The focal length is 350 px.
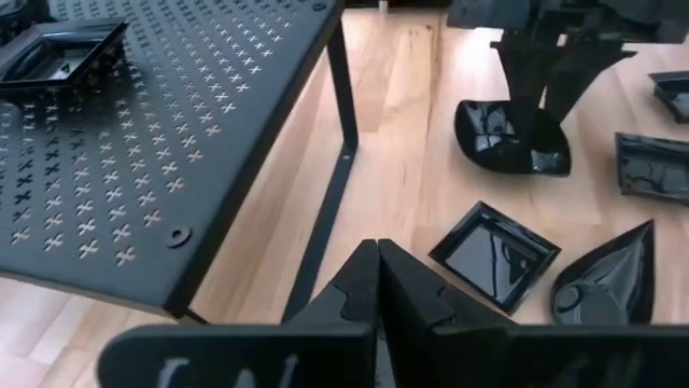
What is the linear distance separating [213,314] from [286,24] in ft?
0.66

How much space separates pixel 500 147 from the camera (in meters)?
0.28

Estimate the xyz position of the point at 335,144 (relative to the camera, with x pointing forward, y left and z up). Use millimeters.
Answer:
(340, 11, 51)

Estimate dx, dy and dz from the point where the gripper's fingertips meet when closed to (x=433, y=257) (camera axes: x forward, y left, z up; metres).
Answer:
(0.134, -0.050, -0.023)

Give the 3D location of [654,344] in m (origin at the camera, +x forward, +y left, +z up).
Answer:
(0.035, -0.031, -0.015)

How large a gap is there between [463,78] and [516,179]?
14.9 cm

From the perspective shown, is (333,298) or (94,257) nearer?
(333,298)

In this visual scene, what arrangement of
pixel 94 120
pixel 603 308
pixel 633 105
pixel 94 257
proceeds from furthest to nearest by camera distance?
pixel 633 105
pixel 603 308
pixel 94 120
pixel 94 257

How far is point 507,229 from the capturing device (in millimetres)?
248

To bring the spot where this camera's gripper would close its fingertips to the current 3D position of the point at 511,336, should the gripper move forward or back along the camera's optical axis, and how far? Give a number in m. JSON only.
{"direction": "back", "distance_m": 0.075}

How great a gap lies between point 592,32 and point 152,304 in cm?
32.0

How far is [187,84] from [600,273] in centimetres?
27.0

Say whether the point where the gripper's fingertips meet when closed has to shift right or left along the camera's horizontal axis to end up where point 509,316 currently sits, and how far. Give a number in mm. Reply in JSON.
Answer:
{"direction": "right", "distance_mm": 92}

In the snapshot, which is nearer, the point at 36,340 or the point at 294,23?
the point at 294,23

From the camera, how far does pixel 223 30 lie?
8.62 inches

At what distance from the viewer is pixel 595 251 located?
22.4 cm

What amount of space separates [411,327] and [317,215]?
22.6 centimetres

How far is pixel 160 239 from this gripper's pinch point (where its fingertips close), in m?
0.08

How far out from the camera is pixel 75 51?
0.684ft

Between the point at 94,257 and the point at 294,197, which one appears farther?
the point at 294,197

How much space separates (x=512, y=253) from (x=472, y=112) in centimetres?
13.1

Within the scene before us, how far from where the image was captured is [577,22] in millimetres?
251

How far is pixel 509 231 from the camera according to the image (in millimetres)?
247

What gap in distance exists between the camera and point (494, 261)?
0.780 ft

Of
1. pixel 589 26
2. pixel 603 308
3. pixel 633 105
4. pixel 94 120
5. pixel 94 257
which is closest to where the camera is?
pixel 94 257

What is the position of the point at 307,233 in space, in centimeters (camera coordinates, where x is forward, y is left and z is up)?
(28.0, 3.2, -2.9)

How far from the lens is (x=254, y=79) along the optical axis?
178 millimetres
